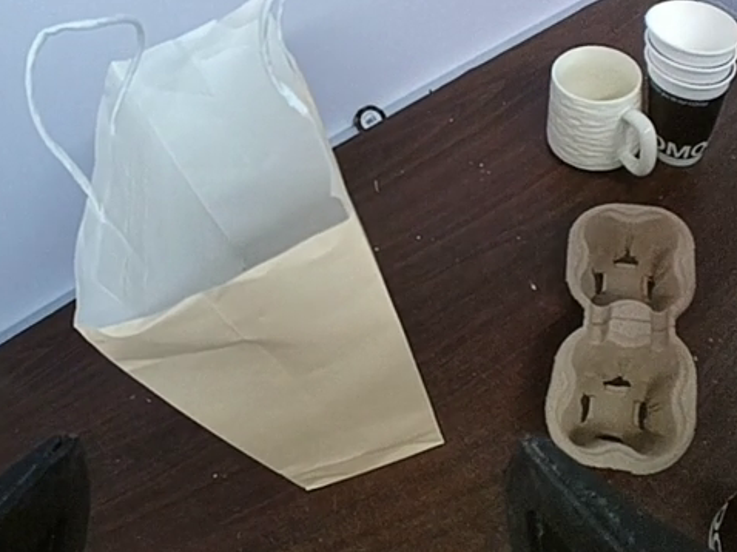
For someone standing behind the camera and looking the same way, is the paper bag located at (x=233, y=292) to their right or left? Left.
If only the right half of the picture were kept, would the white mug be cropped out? No.
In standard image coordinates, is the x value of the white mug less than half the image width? No.
